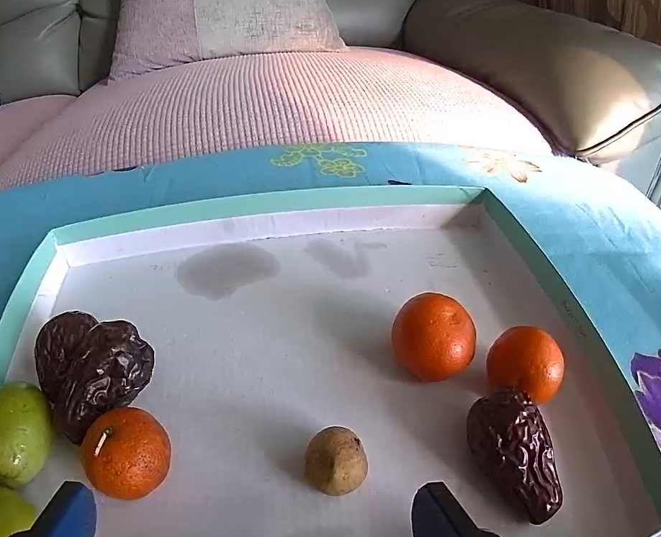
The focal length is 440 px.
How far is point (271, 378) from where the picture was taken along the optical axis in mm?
194

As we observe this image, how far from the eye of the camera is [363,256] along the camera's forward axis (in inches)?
10.53

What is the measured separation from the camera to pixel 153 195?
0.324 meters

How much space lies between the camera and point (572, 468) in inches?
6.42

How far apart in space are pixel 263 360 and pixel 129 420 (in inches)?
2.92

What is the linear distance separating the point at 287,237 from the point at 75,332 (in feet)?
0.476

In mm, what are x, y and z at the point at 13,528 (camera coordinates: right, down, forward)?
(-103, 82, 98)

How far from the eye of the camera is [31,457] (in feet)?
0.430

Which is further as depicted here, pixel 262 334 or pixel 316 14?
pixel 316 14

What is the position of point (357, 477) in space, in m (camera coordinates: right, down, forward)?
(0.012, 0.073, 0.145)

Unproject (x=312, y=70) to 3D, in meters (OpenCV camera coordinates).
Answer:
(-0.014, -0.279, 0.574)

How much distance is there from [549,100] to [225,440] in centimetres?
58.3

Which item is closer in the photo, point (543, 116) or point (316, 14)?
point (543, 116)

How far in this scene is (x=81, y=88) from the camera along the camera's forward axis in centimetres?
83.4

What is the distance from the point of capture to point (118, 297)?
234 millimetres

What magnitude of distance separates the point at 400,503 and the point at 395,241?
0.553 ft

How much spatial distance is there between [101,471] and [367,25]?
38.04 inches

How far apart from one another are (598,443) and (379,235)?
0.589 ft

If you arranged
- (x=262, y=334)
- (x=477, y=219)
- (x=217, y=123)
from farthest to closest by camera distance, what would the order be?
1. (x=217, y=123)
2. (x=477, y=219)
3. (x=262, y=334)

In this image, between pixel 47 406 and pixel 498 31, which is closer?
pixel 47 406

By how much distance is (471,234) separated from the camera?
295mm

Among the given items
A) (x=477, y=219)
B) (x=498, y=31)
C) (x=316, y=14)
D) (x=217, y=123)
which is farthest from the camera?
(x=316, y=14)

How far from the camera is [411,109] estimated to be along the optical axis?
49.7 cm
